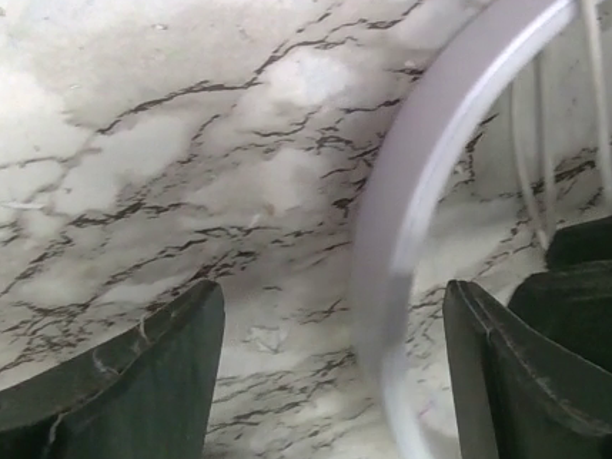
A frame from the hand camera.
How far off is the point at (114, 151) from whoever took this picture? About 14.3 cm from the camera.
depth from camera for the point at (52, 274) About 14.8 cm from the camera.
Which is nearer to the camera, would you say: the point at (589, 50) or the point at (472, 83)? That would be the point at (472, 83).
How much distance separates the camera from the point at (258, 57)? That's 14.6 cm.
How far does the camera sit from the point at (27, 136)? About 13.6 cm from the camera.
